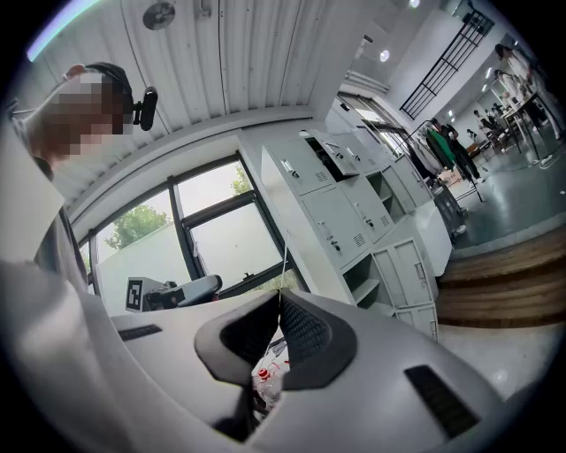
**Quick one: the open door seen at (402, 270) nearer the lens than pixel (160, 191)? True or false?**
true

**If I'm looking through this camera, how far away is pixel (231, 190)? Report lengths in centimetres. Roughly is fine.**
150 centimetres

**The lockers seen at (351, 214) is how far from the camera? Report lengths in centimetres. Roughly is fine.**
76 centimetres

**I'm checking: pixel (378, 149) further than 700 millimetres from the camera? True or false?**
true

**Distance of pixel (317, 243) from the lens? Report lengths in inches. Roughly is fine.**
28 inches

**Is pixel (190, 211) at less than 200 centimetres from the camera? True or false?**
true

